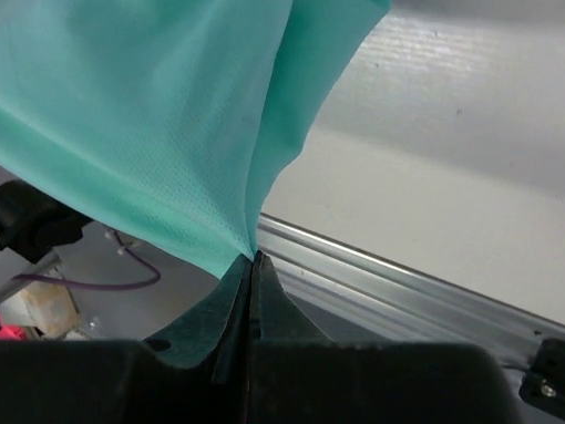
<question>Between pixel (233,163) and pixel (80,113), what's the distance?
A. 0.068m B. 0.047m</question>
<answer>A</answer>
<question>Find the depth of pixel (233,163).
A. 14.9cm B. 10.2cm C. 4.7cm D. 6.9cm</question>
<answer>A</answer>
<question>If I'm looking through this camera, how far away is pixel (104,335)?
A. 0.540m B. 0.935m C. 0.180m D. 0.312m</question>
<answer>B</answer>
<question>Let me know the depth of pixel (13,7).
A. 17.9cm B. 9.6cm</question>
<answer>A</answer>
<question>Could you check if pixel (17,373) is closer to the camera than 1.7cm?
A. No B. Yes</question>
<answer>A</answer>
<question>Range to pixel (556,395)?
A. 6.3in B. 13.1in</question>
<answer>B</answer>
